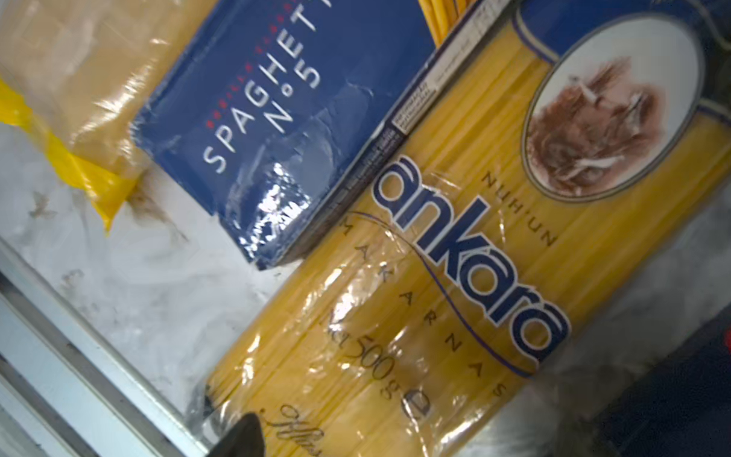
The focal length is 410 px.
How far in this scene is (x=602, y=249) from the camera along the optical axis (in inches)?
4.44

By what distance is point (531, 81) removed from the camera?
11.2 cm

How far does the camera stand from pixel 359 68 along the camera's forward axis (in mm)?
116

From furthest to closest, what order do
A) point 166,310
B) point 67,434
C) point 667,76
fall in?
1. point 67,434
2. point 166,310
3. point 667,76

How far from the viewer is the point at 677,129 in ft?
0.34

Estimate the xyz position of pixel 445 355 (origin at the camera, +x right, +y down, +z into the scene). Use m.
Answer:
(0.025, 0.036, 0.125)

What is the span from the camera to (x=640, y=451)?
0.10 metres

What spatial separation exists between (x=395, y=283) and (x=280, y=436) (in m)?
0.06

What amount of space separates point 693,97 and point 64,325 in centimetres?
25.8

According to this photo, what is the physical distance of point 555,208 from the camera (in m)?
0.11

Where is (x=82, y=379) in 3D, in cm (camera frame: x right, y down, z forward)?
(-12.5, 6.3, 20.3)

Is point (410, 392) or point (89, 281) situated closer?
point (410, 392)

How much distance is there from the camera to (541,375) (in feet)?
0.47

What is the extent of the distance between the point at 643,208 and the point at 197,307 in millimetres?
171

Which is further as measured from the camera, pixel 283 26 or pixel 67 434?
pixel 67 434

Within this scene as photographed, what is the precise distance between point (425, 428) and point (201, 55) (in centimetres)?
13.1

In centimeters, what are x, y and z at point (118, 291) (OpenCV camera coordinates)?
(-10.6, 2.5, 19.4)

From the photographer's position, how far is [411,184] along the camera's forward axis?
124mm

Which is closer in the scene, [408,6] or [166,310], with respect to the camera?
[408,6]

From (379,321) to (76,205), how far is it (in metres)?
0.15

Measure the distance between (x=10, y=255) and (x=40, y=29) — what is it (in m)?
0.10

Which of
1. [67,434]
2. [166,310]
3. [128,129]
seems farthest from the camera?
[67,434]

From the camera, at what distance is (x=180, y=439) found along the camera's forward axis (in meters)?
0.19
